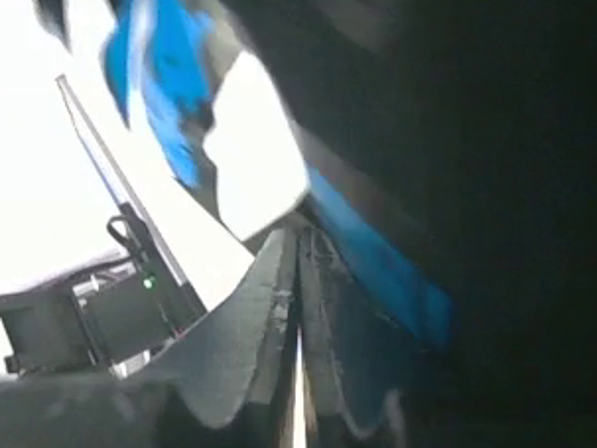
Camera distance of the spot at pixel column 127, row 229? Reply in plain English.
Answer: Estimated at 67cm.
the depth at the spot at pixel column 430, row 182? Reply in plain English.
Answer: Roughly 9cm from the viewpoint.
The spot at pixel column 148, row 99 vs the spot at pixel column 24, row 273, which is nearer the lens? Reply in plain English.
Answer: The spot at pixel column 148, row 99 is closer.
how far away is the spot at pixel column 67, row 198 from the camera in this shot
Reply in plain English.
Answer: Approximately 96cm.
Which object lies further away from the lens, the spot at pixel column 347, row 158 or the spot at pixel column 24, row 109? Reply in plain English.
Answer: The spot at pixel column 24, row 109 is the more distant one.
